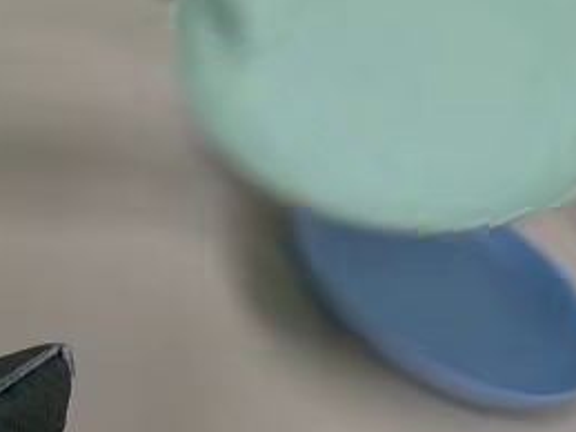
Along the viewing direction, how far away is the point at (352,45)? (in cm) Tell me briefly. -> 36.8 centimetres from the camera.
How far is the point at (303,76) from where the picture was taken? (in cm) Tell me briefly. -> Around 36.3 centimetres.
How much distance separates the camera from the point at (454,168)? (in cm) Tell me briefly. -> Somewhere near 33.5 centimetres.
